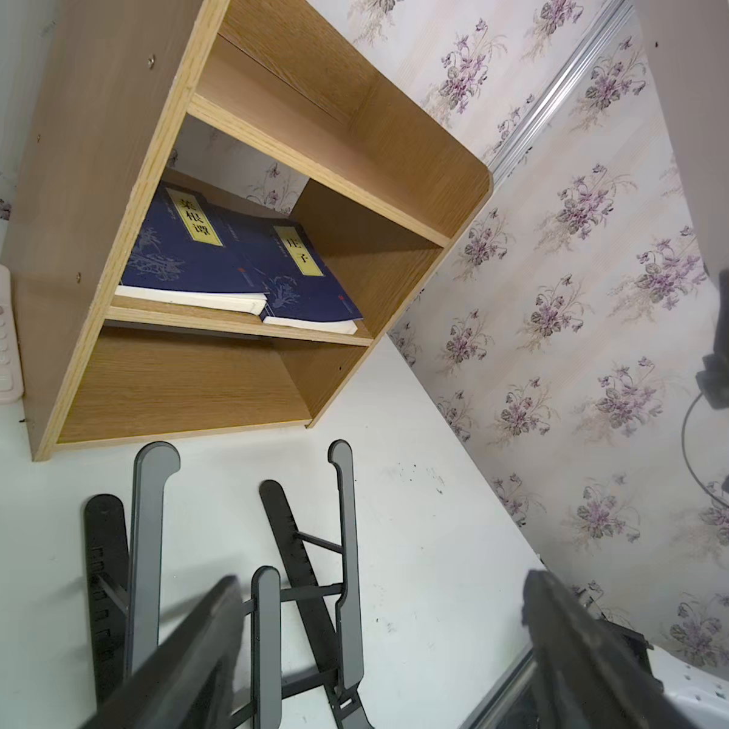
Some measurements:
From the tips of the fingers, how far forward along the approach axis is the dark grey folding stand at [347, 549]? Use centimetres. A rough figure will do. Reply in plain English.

Still 21 centimeters.

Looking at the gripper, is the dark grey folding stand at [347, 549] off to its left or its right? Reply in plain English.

My answer: left.

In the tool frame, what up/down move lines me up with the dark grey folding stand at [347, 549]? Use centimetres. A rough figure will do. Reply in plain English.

You'd move 24 centimeters down.

